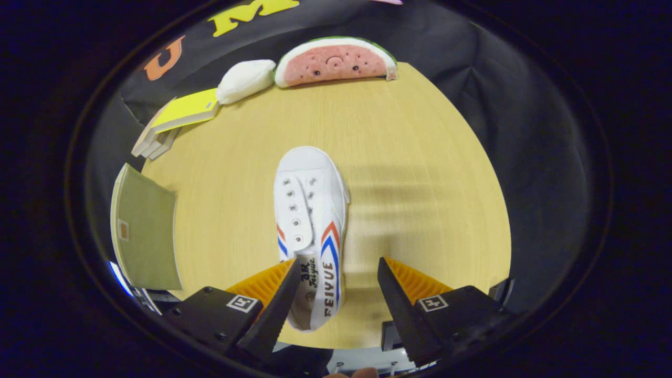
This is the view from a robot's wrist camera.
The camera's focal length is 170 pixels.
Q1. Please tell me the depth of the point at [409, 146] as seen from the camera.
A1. Its depth is about 9.0 inches.

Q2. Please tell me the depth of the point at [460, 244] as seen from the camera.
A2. Its depth is about 6.8 inches.

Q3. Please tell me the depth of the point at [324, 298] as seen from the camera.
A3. Its depth is about 5.1 inches.

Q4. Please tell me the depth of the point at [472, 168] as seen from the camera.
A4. Its depth is about 8.1 inches.

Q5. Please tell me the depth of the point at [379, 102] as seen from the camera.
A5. Its depth is about 10.8 inches.

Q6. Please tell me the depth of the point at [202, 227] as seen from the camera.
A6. Its depth is about 8.5 inches.

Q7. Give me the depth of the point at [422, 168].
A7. About 8.4 inches.

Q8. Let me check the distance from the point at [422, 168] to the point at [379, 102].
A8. About 7.0 inches.

